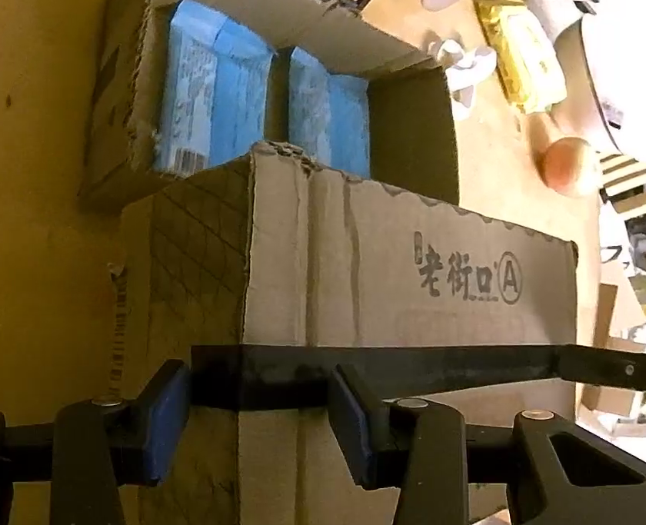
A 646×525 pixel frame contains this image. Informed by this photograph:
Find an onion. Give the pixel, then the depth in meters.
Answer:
(566, 165), 0.627 meters

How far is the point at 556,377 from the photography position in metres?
0.256

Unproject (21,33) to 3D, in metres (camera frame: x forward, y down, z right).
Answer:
(0.253, -0.122, -0.157)

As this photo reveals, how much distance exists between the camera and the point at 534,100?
604mm

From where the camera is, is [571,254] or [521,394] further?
[571,254]

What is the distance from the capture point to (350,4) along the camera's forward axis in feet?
1.226

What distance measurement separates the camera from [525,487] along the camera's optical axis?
0.082m

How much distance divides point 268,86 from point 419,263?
22.2cm

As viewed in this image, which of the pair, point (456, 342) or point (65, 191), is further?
point (65, 191)

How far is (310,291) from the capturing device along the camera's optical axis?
6.06 inches

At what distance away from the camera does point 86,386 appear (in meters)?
0.270

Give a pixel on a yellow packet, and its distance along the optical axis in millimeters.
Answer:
(527,58), 594 millimeters

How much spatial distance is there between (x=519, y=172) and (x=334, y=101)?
0.329 meters

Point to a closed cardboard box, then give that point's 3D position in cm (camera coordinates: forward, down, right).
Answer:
[377, 257], at (17.4, -0.1, 1.7)

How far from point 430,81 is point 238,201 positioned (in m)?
0.287

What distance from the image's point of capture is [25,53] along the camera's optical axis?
0.839ft

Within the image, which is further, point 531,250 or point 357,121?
point 357,121

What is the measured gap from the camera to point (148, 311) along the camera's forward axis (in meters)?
0.177

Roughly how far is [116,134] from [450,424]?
19.6 cm

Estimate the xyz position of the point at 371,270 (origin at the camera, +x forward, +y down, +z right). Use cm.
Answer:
(17.1, 0.2, 1.4)
